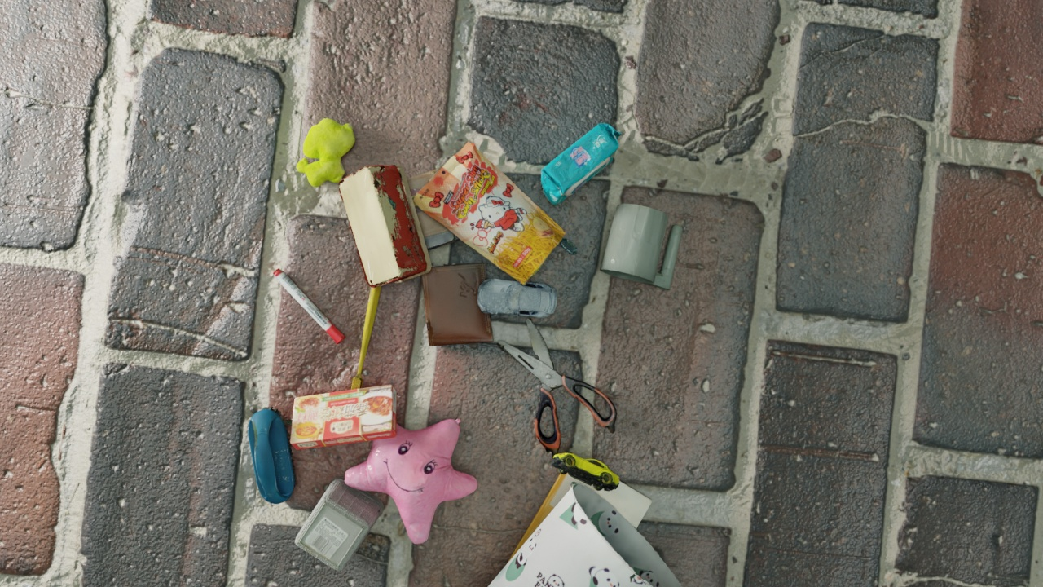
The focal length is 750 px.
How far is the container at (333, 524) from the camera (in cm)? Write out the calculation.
Opposite edges: (369, 492), (323, 563)
Physical size parallel to the image plane ≈ 12.2 cm
Size in pixels = sqrt((369 - 323)^2 + (563 - 492)^2) = 85 px
Depth = focal length * physical size / size in pixels = 750 * 12.2 / 85 = 107.6 cm
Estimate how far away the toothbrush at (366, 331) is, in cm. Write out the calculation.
Opposite edges: (376, 287), (355, 389)
Physical size parallel to the image plane ≈ 15.8 cm
Size in pixels = sqrt((376 - 355)^2 + (389 - 287)^2) = 104 px
Depth = focal length * physical size / size in pixels = 750 * 15.8 / 104 = 113.9 cm
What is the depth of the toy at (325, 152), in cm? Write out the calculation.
Opposite edges: (336, 121), (314, 187)
Physical size parallel to the image plane ≈ 10.4 cm
Size in pixels = sqrt((336 - 314)^2 + (187 - 121)^2) = 70 px
Depth = focal length * physical size / size in pixels = 750 * 10.4 / 70 = 111.4 cm
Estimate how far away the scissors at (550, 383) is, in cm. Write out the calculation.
Opposite edges: (507, 343), (552, 452)
Physical size parallel to the image plane ≈ 18.1 cm
Size in pixels = sqrt((552 - 507)^2 + (452 - 343)^2) = 118 px
Depth = focal length * physical size / size in pixels = 750 * 18.1 / 118 = 115.0 cm
